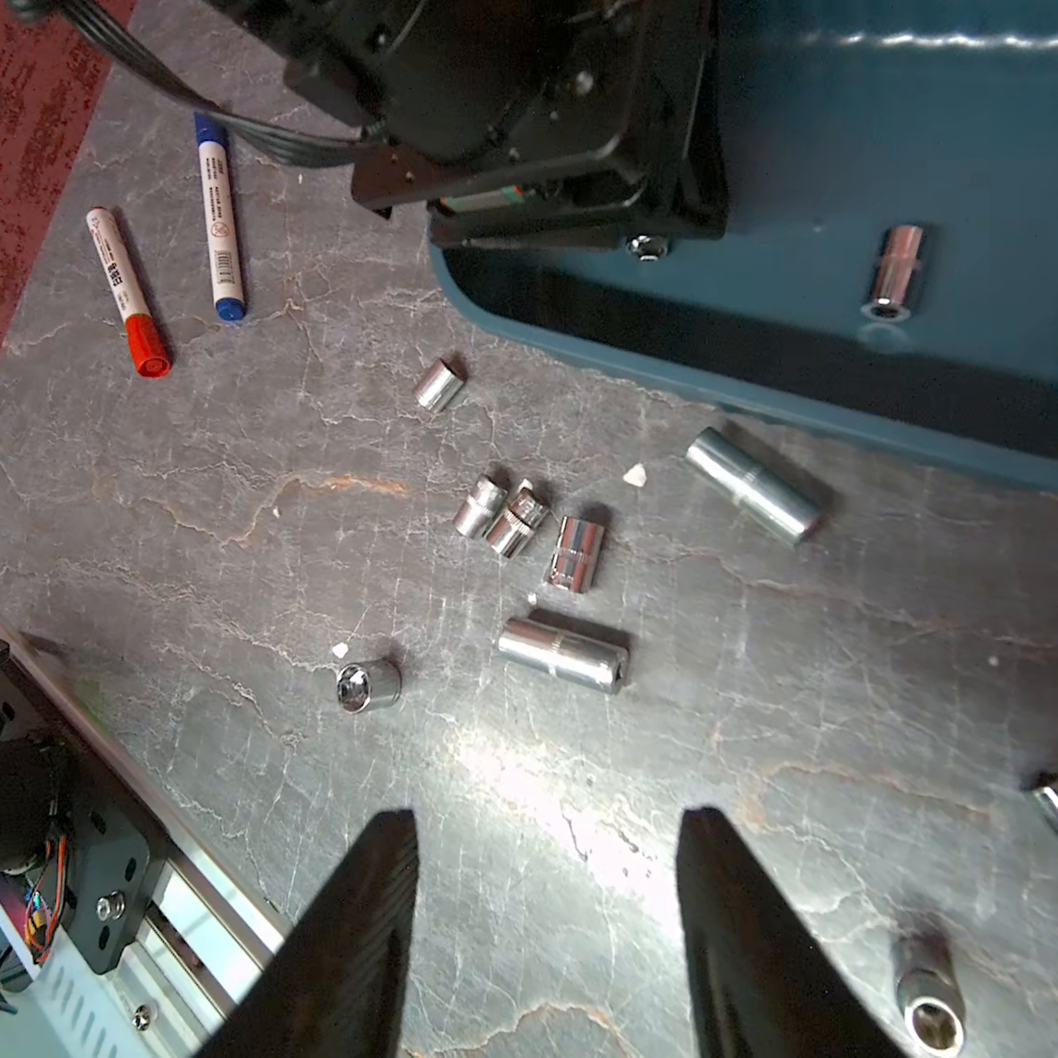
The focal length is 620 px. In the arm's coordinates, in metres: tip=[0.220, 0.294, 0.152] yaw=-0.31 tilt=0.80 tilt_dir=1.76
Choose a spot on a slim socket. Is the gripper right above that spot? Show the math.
Slim socket: at (760, 492)
Going straight down, the gripper lands at: (714, 735)
Error right in the image ≈ 0.022 m
Error up in the image ≈ 0.076 m
Image right, in the arm's axes = (cos(yaw), sin(yaw)) = (cos(-0.31), sin(-0.31)) = (0.952, -0.305)
Image up, in the arm's axes = (-sin(yaw), cos(yaw)) = (0.305, 0.952)
Move = error right · image right + error up · image up = 0.022 · (0.952, -0.305) + 0.076 · (0.305, 0.952) = (0.044, 0.066) m
Goal = tip + move = (0.220, 0.294) + (0.044, 0.066) = (0.264, 0.360) m
Distance to move = √(0.044² + 0.066²) = 0.079 m
Lined up (within 0.02 m)? 0.079 ≥ 0.02, so no
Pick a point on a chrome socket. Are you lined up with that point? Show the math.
Chrome socket: at (581, 660)
Going straight down, the gripper lands at: (714, 735)
Error right in the image ≈ -0.043 m
Error up in the image ≈ 0.023 m
Image right, in the arm's axes = (cos(yaw), sin(yaw)) = (cos(-0.31), sin(-0.31)) = (0.952, -0.305)
Image up, in the arm's axes = (-sin(yaw), cos(yaw)) = (0.305, 0.952)
Move = error right · image right + error up · image up = -0.043 · (0.952, -0.305) + 0.023 · (0.305, 0.952) = (-0.034, 0.035) m
Goal = tip + move = (0.220, 0.294) + (-0.034, 0.035) = (0.186, 0.329) m
Distance to move = √((-0.034)² + 0.035²) = 0.049 m
Lined up (within 0.02 m)? 0.049 ≥ 0.02, so no
